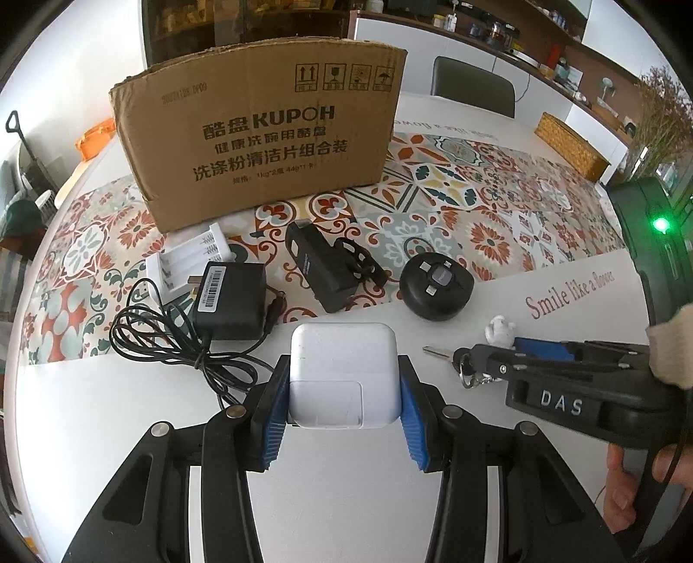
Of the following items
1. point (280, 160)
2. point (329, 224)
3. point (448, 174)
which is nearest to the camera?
point (280, 160)

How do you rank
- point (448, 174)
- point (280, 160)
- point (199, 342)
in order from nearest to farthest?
point (199, 342) < point (280, 160) < point (448, 174)

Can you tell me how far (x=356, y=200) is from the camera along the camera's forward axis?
0.26 metres

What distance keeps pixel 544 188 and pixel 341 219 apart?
1.334 ft

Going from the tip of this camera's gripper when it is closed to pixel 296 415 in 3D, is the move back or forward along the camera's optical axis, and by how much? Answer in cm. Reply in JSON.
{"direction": "back", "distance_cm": 3.7}

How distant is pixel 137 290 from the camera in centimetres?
18.0

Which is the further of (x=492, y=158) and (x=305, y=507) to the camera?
(x=492, y=158)

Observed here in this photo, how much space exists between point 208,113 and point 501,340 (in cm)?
26.9

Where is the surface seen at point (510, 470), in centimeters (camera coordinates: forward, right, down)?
(5.5, 5.0, 5.3)

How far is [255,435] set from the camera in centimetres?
6.9

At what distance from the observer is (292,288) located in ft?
0.65

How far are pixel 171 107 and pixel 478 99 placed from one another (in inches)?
34.35

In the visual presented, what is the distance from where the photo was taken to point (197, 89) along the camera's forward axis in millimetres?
119

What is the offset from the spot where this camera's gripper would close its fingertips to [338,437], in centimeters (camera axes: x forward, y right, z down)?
(1.4, -0.3, 5.2)

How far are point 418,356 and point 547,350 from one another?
9.8 cm

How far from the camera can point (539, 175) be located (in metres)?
0.38

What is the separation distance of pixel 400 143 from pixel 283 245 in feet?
0.85

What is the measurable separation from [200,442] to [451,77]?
90.3cm

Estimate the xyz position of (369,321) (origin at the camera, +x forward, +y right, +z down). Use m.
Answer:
(0.188, 0.018, 0.019)

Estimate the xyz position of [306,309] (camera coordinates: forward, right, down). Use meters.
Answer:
(0.189, -0.027, 0.010)

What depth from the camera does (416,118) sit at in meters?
0.42

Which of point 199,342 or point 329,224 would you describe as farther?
point 329,224

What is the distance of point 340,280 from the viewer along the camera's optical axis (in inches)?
6.72

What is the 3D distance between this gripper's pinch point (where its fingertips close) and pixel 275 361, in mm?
57

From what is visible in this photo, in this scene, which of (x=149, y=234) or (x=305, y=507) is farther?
(x=149, y=234)

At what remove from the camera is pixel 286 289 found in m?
0.20

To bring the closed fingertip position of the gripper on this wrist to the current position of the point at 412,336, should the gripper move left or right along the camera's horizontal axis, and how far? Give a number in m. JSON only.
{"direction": "right", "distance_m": 0.049}
